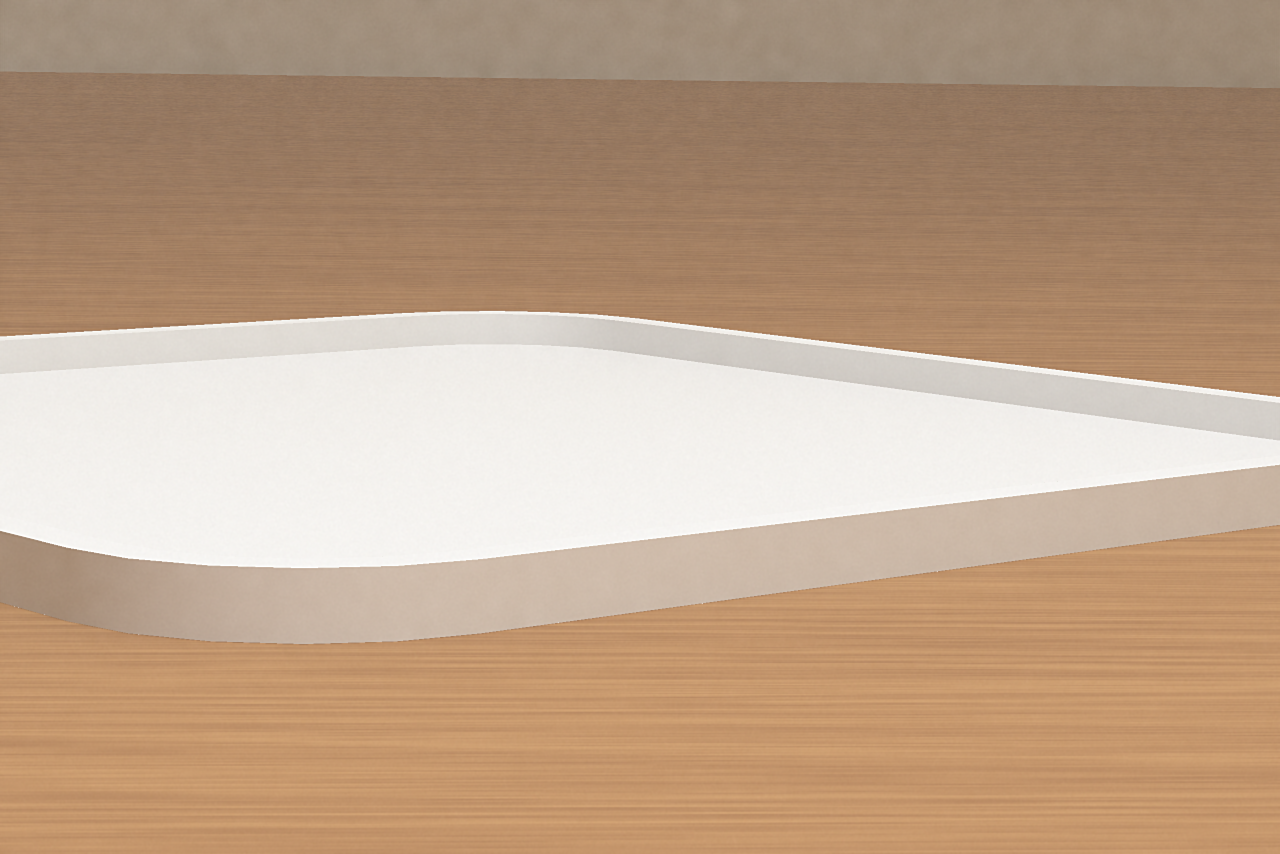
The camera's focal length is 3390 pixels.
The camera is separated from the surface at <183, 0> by 4117 millimetres.
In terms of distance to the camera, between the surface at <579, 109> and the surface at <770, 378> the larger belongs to the surface at <579, 109>.
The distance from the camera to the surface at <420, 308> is 1001 millimetres.
